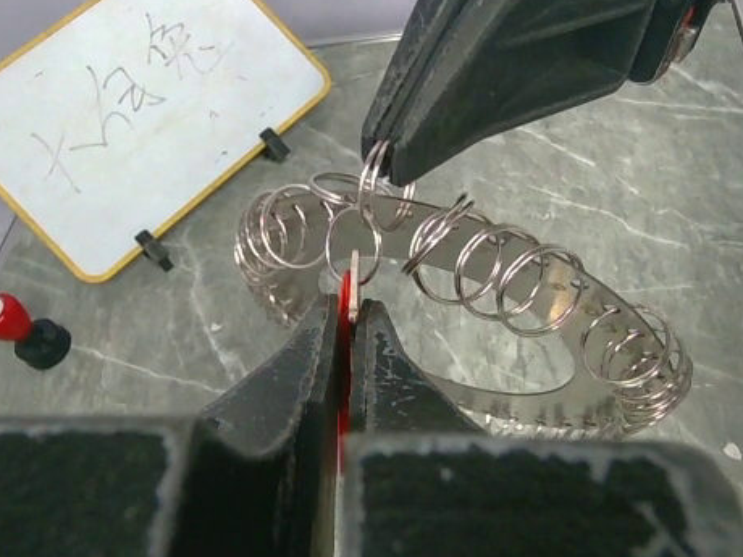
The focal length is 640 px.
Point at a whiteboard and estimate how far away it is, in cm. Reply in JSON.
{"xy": [112, 123], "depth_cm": 57.3}
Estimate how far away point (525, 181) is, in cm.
53.6
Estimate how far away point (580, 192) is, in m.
0.517
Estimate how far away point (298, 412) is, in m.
0.083
